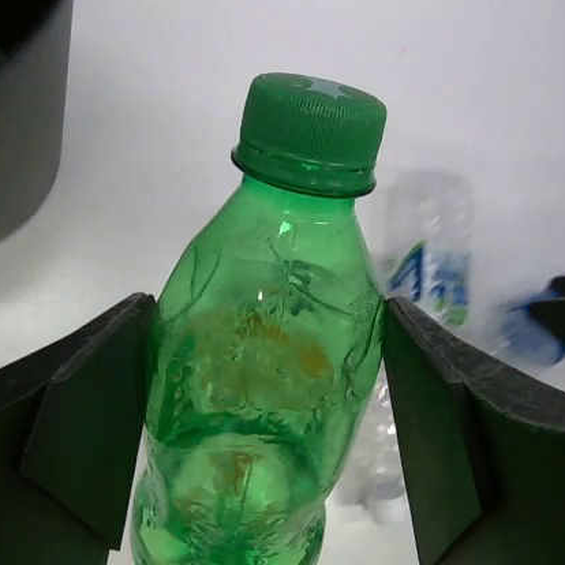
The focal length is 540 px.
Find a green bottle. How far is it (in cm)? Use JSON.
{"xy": [269, 322], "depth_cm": 11.5}
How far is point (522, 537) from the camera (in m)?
0.07
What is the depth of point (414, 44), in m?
0.56
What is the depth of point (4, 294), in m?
0.38
